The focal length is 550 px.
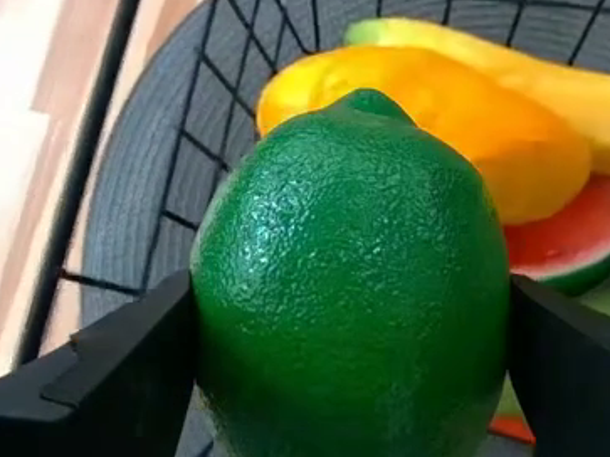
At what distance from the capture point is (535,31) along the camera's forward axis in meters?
0.245

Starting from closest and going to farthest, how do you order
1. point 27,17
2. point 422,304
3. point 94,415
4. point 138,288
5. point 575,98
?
point 94,415, point 422,304, point 575,98, point 138,288, point 27,17

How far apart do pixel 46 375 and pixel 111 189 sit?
0.205 m

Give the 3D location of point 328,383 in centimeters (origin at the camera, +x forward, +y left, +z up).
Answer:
(8.4, -0.4, -2.4)

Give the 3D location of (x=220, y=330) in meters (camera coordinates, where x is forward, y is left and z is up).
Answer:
(0.091, 0.014, -0.017)

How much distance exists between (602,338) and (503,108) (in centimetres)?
10.5

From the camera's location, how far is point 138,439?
0.075m

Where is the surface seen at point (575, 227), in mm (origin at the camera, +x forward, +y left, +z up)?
(188, -94, 0)

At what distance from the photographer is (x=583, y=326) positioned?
0.079 m

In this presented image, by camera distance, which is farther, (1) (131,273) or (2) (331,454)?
(1) (131,273)

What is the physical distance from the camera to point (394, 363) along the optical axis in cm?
8.3

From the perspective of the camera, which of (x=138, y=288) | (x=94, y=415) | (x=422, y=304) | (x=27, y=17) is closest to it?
(x=94, y=415)

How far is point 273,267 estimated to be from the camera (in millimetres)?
86

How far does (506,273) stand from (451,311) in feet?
0.060

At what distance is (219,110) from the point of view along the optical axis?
0.258 metres

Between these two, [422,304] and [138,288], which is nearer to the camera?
[422,304]

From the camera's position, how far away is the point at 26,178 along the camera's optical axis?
10.47 inches

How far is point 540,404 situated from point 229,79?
0.696 ft

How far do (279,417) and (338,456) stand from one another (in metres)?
0.011

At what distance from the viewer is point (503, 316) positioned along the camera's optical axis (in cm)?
9.3

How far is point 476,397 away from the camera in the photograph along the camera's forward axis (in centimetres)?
8.9

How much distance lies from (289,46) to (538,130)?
5.36 inches
